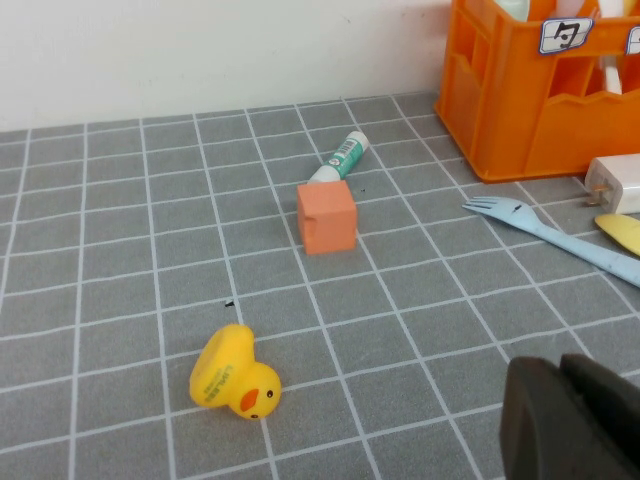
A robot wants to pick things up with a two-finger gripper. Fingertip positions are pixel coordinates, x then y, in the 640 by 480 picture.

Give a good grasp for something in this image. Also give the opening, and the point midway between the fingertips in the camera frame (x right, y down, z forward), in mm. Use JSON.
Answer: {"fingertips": [[286, 232], [364, 223]], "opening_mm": 58, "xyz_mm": [7, -15, 444]}

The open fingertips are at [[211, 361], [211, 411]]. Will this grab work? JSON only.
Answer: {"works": false, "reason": "too_narrow"}

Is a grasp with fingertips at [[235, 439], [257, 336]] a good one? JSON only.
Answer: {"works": true}

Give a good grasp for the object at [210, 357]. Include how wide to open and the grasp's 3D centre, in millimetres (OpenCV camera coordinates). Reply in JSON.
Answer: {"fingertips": [[234, 437], [256, 338]], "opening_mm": 67, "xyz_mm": [-39, 76, 335]}

